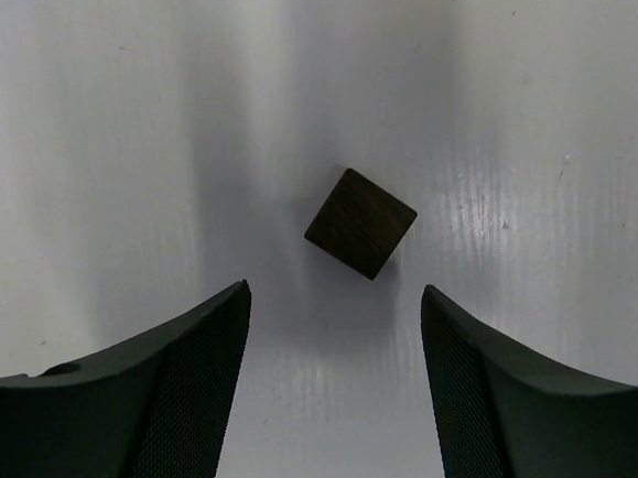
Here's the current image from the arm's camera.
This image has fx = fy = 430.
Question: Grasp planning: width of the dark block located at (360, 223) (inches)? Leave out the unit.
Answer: 1.1

